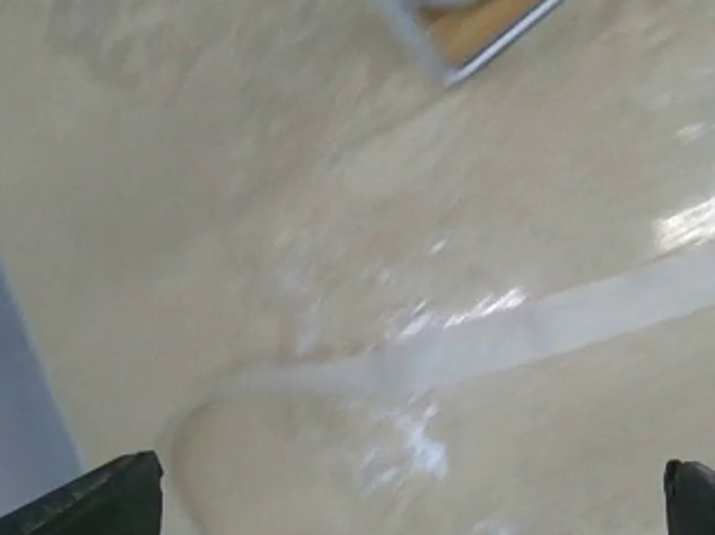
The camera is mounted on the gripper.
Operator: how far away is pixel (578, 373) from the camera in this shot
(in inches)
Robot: 13.9 in
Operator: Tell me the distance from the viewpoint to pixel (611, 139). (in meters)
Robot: 0.358 m
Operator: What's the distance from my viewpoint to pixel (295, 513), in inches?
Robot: 15.1 in
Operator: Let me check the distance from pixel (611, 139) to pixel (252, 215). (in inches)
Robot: 6.4 in
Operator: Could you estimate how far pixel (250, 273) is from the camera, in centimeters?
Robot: 40.1 cm
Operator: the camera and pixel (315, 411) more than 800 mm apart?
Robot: Nope
